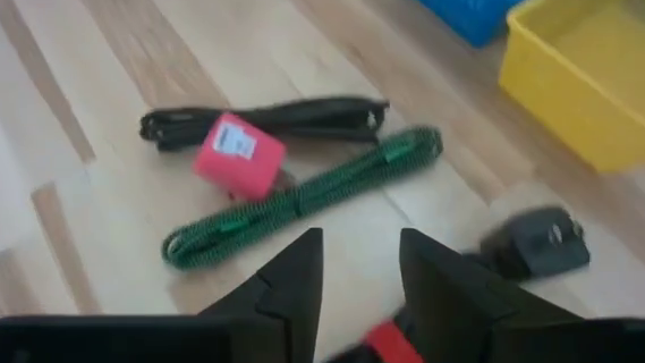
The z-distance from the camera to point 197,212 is 0.22 meters.
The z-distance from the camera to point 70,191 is 0.23 meters.
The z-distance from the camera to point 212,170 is 0.19 meters.
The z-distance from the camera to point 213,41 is 0.28 meters.
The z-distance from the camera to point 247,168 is 0.19 meters.
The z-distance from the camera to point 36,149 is 0.24 meters.
